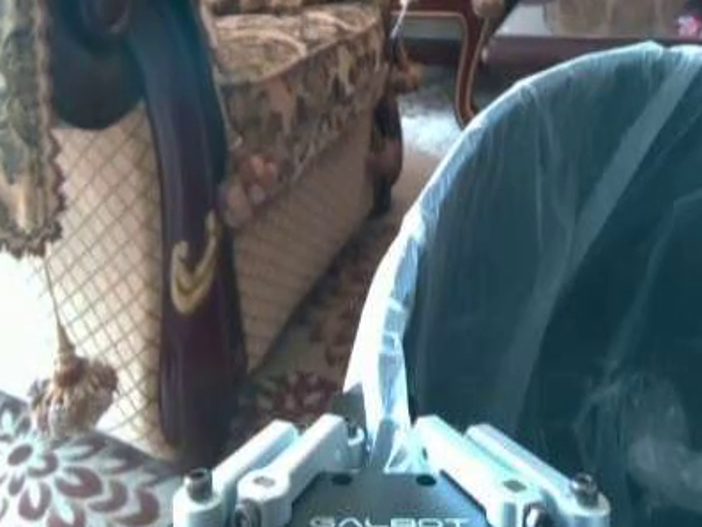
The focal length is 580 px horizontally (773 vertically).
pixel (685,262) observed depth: 242 millimetres
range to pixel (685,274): 244 millimetres
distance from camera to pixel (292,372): 1100 millimetres
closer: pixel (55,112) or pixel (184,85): Pixel (55,112)
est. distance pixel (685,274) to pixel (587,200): 54 millimetres
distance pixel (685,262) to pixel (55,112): 591 millimetres
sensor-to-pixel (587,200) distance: 228 millimetres
